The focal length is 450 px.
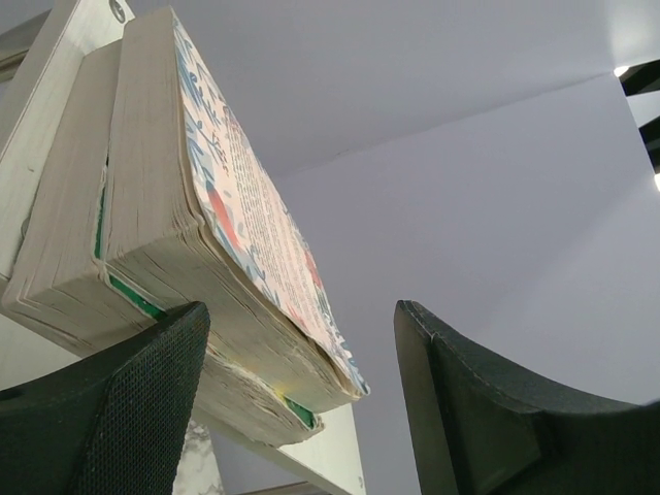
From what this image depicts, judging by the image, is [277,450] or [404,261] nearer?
[277,450]

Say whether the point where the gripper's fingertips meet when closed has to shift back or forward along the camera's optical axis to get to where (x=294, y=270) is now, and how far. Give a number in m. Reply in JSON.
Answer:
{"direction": "forward", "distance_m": 0.078}

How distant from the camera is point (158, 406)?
3.95 inches

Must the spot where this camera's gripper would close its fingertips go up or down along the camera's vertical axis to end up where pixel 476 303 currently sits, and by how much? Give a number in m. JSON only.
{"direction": "down", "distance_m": 0.088}

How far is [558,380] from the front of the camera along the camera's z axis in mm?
826

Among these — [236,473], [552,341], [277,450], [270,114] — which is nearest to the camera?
[277,450]

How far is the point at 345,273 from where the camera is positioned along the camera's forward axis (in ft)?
2.97

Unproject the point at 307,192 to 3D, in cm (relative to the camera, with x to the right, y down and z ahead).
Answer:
(-4.6, -11.3, 92.5)

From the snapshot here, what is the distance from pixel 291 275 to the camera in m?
0.21

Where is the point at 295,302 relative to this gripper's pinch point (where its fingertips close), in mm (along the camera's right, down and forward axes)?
(-5, 4, 48)

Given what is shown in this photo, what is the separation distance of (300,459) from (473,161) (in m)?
0.71

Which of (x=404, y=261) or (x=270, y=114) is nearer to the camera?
(x=270, y=114)

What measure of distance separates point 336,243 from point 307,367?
707 mm

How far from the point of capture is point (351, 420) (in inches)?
21.03

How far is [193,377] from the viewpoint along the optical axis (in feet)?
0.42

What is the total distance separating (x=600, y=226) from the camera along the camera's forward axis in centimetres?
82.9

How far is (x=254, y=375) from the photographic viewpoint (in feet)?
0.63

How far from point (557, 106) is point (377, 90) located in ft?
1.41

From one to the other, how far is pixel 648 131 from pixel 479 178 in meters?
2.46

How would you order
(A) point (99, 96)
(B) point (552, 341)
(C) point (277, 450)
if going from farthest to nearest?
(B) point (552, 341) → (C) point (277, 450) → (A) point (99, 96)

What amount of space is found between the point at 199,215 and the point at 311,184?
0.81 metres

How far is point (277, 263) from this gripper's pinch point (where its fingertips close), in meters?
0.05

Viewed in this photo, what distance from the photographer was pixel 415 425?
0.12 metres

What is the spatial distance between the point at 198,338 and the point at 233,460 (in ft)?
2.92

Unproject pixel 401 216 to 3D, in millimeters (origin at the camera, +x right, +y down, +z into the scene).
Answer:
(142, -62, 892)

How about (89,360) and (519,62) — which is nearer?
(89,360)

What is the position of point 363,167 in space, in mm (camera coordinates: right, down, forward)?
(67, -161, 908)
